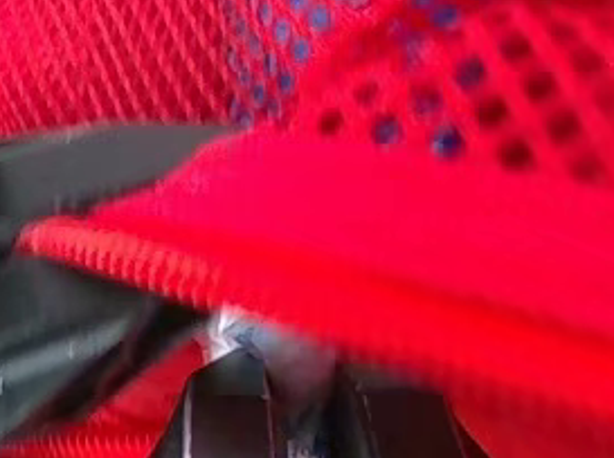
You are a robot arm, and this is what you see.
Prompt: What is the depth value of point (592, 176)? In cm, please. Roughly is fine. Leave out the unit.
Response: 9

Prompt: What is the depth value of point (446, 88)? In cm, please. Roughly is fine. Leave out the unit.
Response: 10

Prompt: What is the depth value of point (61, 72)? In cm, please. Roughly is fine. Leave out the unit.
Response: 15

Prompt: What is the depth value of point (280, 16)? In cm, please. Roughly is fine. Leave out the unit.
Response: 12

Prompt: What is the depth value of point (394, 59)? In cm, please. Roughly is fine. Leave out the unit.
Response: 10

